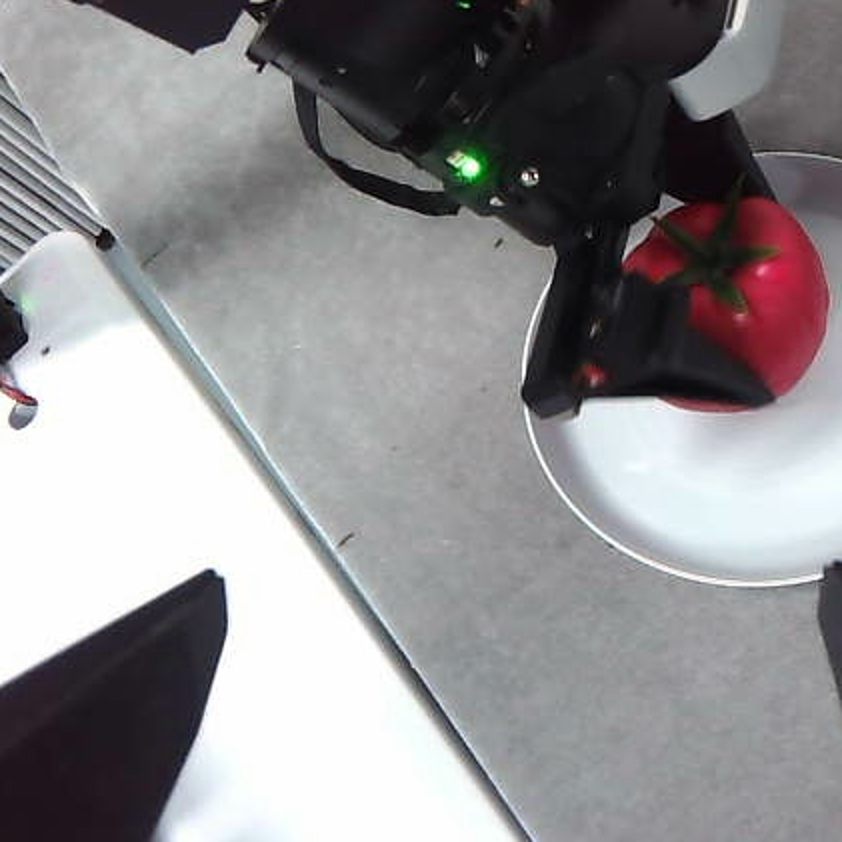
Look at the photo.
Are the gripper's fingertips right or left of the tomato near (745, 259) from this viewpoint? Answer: left
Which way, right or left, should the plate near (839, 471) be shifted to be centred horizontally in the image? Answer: left
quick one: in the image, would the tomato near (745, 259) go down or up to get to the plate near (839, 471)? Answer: down
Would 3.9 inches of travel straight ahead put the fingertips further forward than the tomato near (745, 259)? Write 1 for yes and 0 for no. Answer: 0
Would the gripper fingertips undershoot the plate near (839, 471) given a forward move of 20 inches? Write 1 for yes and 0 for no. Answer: 0
